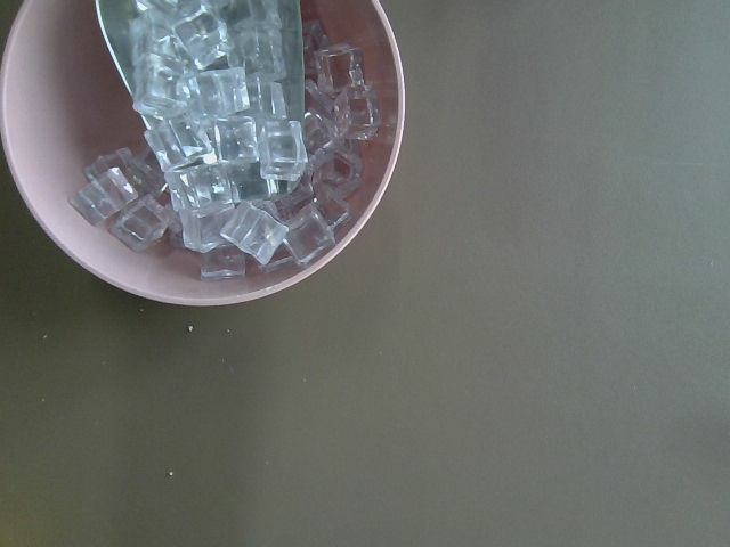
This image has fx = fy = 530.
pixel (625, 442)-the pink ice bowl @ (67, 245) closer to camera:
the pink ice bowl @ (67, 245)
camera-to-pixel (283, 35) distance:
26.2 centimetres
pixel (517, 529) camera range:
35.8 centimetres
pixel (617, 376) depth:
35.7 centimetres
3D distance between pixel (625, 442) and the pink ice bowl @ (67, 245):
36.2 centimetres
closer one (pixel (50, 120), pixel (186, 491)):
pixel (50, 120)
